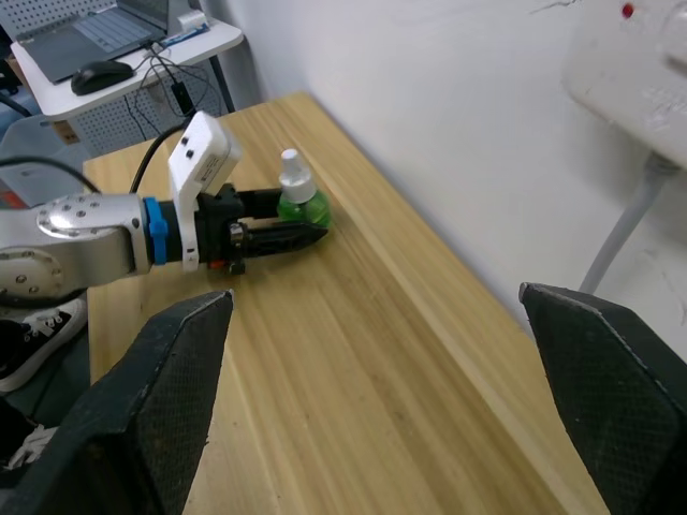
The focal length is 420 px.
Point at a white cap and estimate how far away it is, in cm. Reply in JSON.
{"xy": [298, 188], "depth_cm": 35.6}
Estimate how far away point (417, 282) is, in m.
0.330
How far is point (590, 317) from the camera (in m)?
0.077
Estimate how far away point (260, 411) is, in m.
0.273
